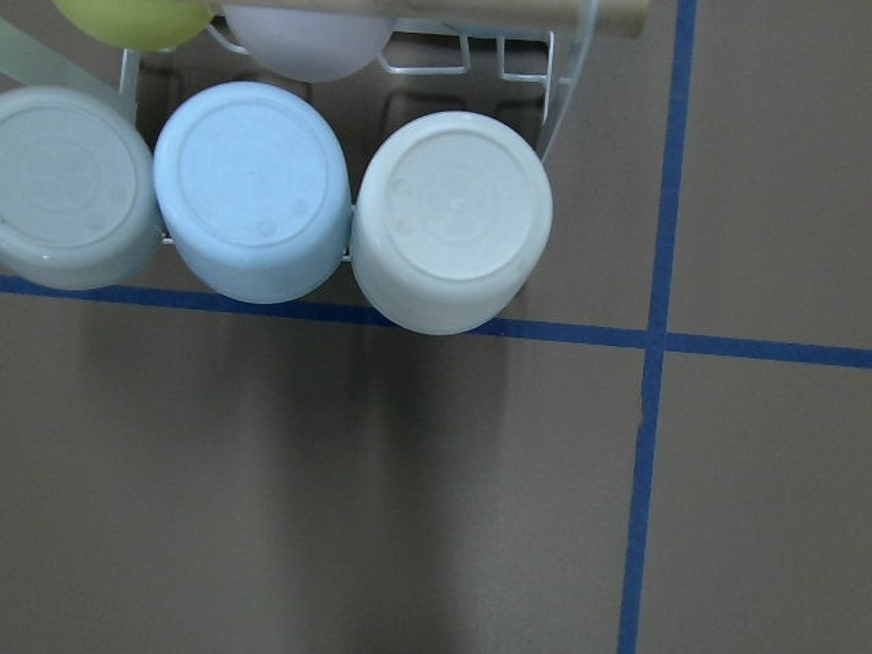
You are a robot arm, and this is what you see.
| the cup seen at (250, 162) measured width | 5.6 cm |
